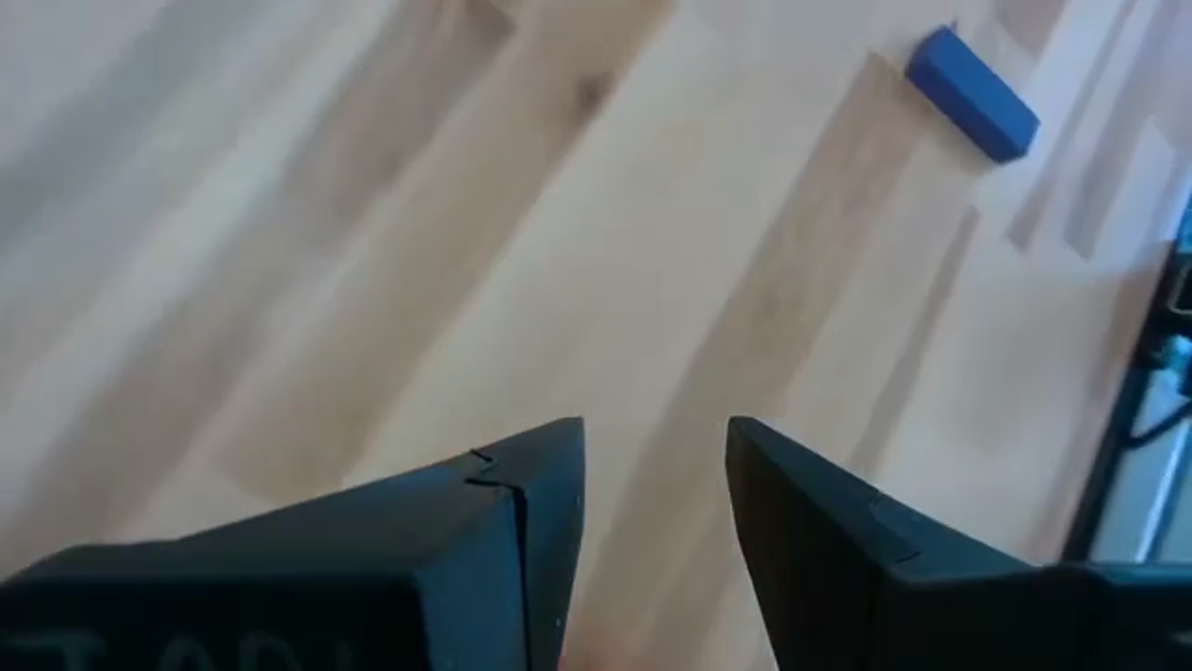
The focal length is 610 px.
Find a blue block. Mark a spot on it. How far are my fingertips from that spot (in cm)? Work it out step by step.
Where the fingertips would meet: pixel (658, 448), depth ~ 11.0 cm
Blue block: pixel (958, 82), depth ~ 29.1 cm
Ahead = object depth - fingertip depth = 29.1 - 11.0 = 18.1 cm
Right of the fingertips ~ 16.3 cm
Down from the fingertips ~ -14.5 cm
Distance = sqrt(ahead**2 + right**2 + down**2) = sqrt(18.1**2 + 16.3**2 + (-14.5)**2) = 28.3 cm
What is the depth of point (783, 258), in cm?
26.5
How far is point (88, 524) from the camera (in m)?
0.175
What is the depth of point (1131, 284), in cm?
34.7
